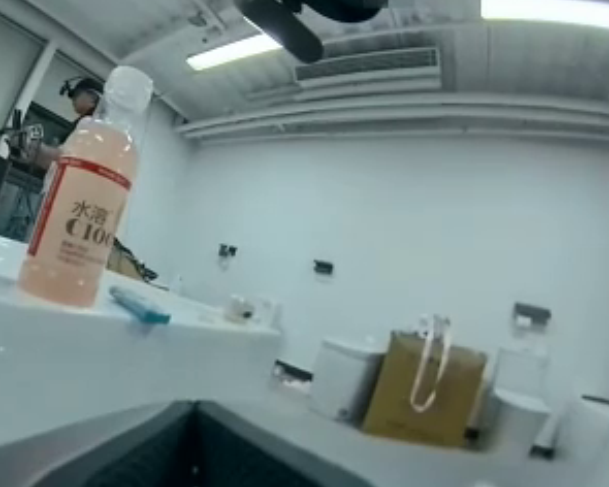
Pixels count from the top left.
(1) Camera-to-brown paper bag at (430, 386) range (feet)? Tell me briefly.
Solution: It's about 5.4 feet away.
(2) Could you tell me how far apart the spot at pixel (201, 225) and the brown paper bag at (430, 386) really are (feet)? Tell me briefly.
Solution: Approximately 9.1 feet.
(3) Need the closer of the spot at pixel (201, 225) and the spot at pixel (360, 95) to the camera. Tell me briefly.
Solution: The spot at pixel (360, 95), I think.
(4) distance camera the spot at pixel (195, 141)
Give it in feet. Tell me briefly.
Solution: Approximately 12.7 feet.
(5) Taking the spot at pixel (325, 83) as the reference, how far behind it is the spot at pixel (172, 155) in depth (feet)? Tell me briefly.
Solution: 2.9 feet more distance.
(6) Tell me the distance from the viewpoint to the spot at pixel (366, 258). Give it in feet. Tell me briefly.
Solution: That's 9.2 feet.
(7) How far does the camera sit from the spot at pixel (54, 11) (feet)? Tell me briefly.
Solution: 5.9 feet, roughly.
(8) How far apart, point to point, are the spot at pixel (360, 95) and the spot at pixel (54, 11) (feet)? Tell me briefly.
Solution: About 9.4 feet apart.
